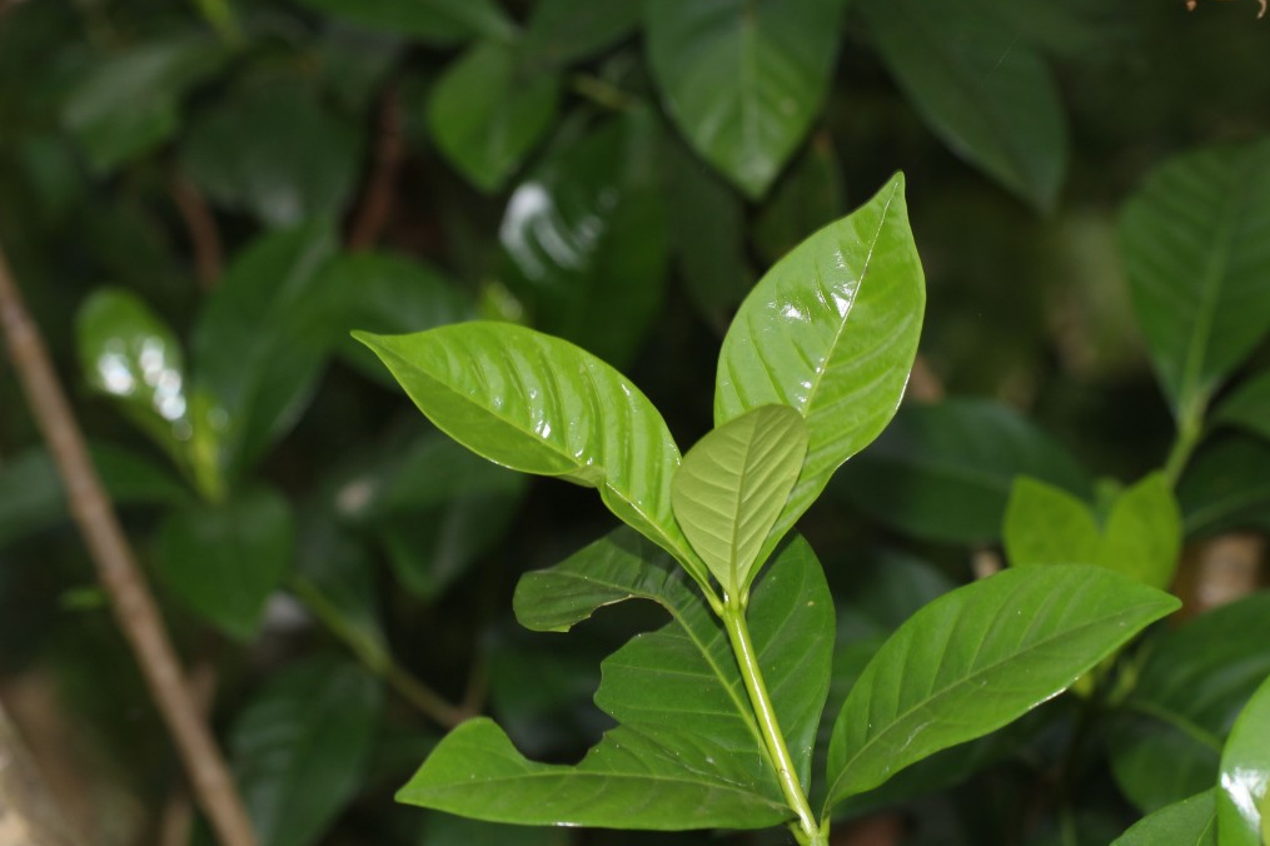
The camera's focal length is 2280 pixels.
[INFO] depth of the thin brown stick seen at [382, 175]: 88.1 cm.
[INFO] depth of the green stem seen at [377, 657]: 74.5 cm.
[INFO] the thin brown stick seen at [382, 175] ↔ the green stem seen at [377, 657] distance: 21.6 cm.
